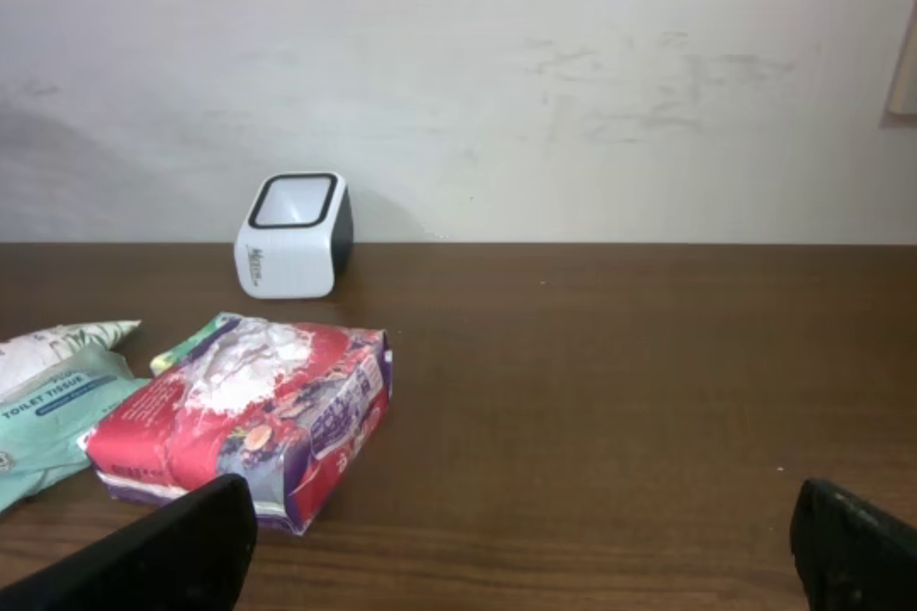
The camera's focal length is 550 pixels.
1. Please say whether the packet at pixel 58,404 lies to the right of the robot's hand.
No.
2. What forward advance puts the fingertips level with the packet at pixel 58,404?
About 19.7cm.
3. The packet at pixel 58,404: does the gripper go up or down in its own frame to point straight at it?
Down.
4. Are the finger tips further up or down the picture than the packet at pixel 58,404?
Down.
